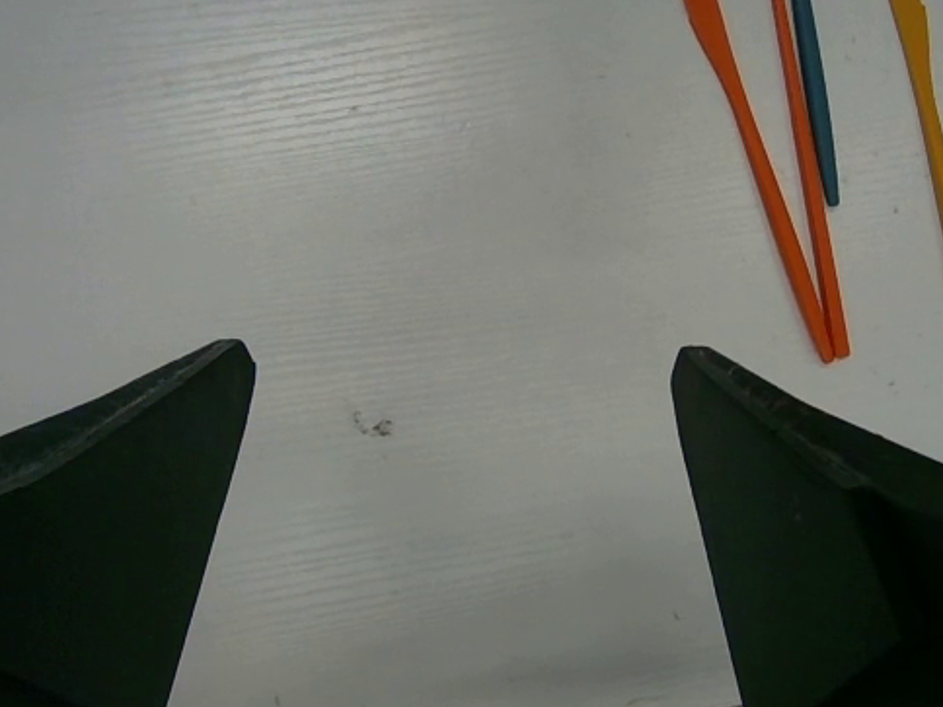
**Question:** From the camera's spot, on which side of the yellow knife at (936, 166) should I tell someone to look for the orange knife at (760, 166), right or left?
**Answer:** left

**Question:** Viewing this photo upside down, on which side of the orange knife at (760, 166) does the yellow knife at (936, 166) appear: left or right?
**Answer:** left

